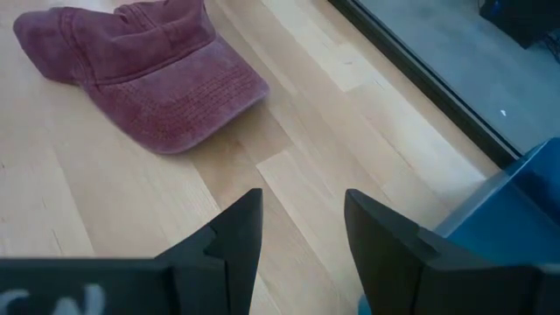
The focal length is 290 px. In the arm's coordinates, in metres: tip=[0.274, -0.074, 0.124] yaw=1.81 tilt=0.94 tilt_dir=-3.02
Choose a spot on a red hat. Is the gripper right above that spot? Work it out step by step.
Red hat: pixel (158, 70)
Going straight down, the gripper lands at: (264, 275)
Gap right in the picture ≈ -0.103 m
Gap up in the picture ≈ 0.149 m
Picture right, in the arm's axes = (cos(yaw), sin(yaw)) = (cos(1.81), sin(1.81)) = (-0.237, 0.972)
Picture up, in the arm's axes = (-sin(yaw), cos(yaw)) = (-0.972, -0.237)
Move = gap right * picture right + gap up * picture up = -0.103 * (-0.237, 0.972) + 0.149 * (-0.972, -0.237) = (-0.120, -0.135) m
Target = tip + move = (0.274, -0.074) + (-0.120, -0.135) = (0.154, -0.209) m
Length of the move = sqrt((-0.120)^2 + (-0.135)^2) = 0.181 m
Lined up (within 0.02 m)? 0.181 >= 0.02, so no
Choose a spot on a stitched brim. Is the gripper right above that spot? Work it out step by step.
Stitched brim: pixel (170, 106)
Going straight down, the gripper lands at: (264, 275)
Gap right in the picture ≈ -0.088 m
Gap up in the picture ≈ 0.119 m
Picture right, in the arm's axes = (cos(yaw), sin(yaw)) = (cos(1.81), sin(1.81)) = (-0.237, 0.972)
Picture up, in the arm's axes = (-sin(yaw), cos(yaw)) = (-0.972, -0.237)
Move = gap right * picture right + gap up * picture up = -0.088 * (-0.237, 0.972) + 0.119 * (-0.972, -0.237) = (-0.095, -0.114) m
Target = tip + move = (0.274, -0.074) + (-0.095, -0.114) = (0.179, -0.188) m
Length of the move = sqrt((-0.095)^2 + (-0.114)^2) = 0.148 m
Lined up (within 0.02 m)? 0.148 >= 0.02, so no
